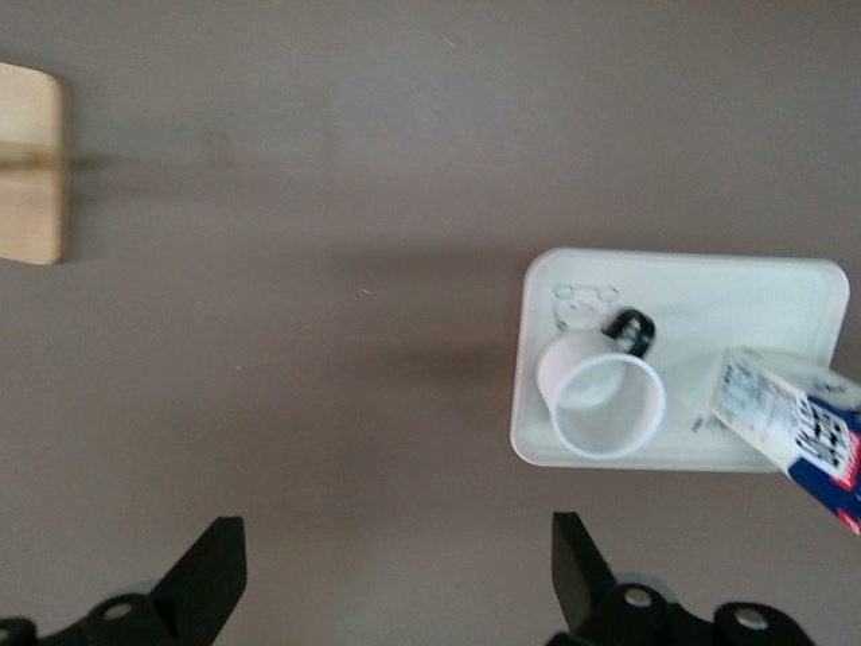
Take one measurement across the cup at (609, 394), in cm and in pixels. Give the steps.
Real span: about 11.8 cm
Edges: (587, 329), (630, 453)
Span in the image = sqrt((630 - 587)^2 + (453 - 329)^2) = 131 px
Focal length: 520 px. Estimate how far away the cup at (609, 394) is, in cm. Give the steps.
Depth = focal length * real span / span in the image = 520 * 11.8 / 131 = 46.8 cm
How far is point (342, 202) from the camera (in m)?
0.460
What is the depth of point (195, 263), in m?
0.472
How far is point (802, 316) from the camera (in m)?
0.499
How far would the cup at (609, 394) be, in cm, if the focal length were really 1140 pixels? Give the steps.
Depth = focal length * real span / span in the image = 1140 * 11.8 / 131 = 102.7 cm
